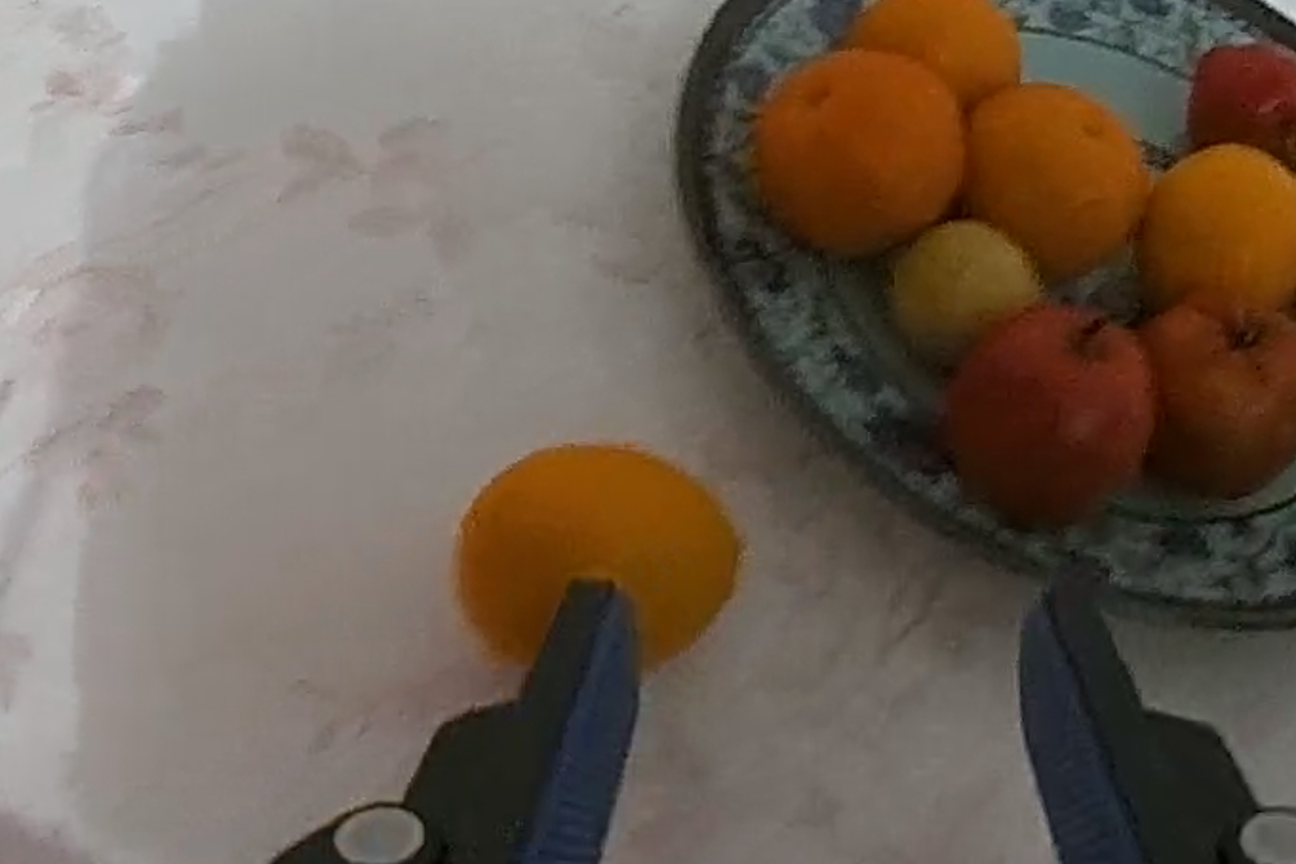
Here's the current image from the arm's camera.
- Suppose the image were accidentally flipped top-to-bottom. On which side of centre would the red apple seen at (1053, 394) then be, left or right?
= right
- Switching this landscape shot to portrait by rotating it 90 degrees to the left, is the orange seen at (851, 137) below or above the red apple?
= below
- Told to pick the object farther left in the photo, which should the robot choose: the orange seen at (851, 137) or the red fruit seen at (1232, 377)?
= the orange
- Suppose the photo fades out column by column, beginning on the right. Is the red fruit seen at (1232, 377) gone before the middle of the picture?
= yes
